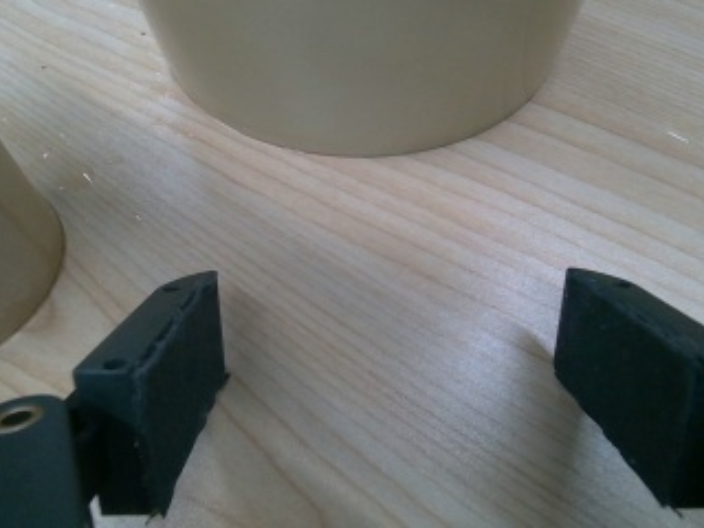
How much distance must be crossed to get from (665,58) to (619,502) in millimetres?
140

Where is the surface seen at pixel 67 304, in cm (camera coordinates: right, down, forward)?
(-6.7, 1.0, 11.1)

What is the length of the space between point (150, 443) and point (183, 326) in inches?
0.70

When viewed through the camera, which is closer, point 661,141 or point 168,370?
point 168,370

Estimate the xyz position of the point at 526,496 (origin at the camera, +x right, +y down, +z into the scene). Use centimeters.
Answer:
(3.4, 4.5, 9.2)

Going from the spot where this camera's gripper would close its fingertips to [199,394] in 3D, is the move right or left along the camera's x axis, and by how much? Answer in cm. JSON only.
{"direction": "left", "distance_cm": 3.3}

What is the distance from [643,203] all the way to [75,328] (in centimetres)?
14.5

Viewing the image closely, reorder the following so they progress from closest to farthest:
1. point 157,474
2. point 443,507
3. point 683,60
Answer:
point 157,474
point 443,507
point 683,60

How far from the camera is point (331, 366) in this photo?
104mm

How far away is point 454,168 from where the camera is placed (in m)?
0.132

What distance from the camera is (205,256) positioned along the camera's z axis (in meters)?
0.118

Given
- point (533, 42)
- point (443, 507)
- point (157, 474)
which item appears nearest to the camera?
point (157, 474)

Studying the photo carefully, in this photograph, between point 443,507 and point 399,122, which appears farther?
point 399,122

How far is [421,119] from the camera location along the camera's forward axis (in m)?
0.126

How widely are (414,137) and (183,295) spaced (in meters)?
0.079

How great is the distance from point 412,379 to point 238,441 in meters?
0.038

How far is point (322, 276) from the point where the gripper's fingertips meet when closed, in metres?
0.016

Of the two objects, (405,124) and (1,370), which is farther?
(405,124)

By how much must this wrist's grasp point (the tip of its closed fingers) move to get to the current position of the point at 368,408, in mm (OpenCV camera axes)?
(-5, 24, -12)

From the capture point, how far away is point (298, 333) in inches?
4.26

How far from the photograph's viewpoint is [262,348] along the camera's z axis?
106mm

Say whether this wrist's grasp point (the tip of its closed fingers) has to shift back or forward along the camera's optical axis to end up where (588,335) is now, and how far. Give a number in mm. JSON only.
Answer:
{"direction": "back", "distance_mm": 34}

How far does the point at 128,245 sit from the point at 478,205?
0.296 feet

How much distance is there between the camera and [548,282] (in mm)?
115

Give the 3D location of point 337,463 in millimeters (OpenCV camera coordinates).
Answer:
(-3, 39, 95)

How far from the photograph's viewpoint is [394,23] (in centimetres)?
10.0

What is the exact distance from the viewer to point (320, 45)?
105mm
